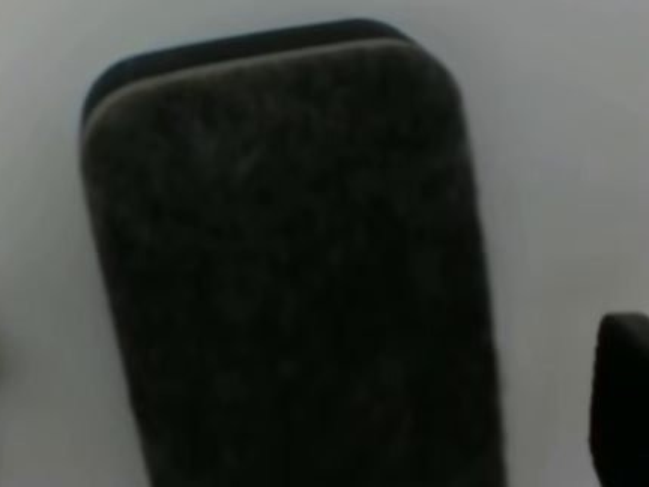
[request] L/R offset to the dark eraser @ (349, 335) from the tips (centimeters)? Digits only. Use signs: + is right.
[reply] +0.8
[request] Please report the up or down distance, in the wrist camera image, between the gripper's pointing line and the dark eraser @ (349, 335). [centimeters] Digits only. Count down as positive.
[reply] -0.7
[request] Estimate depth: the dark eraser @ (349, 335). [centimeters] Digits only.
[reply] 11.4
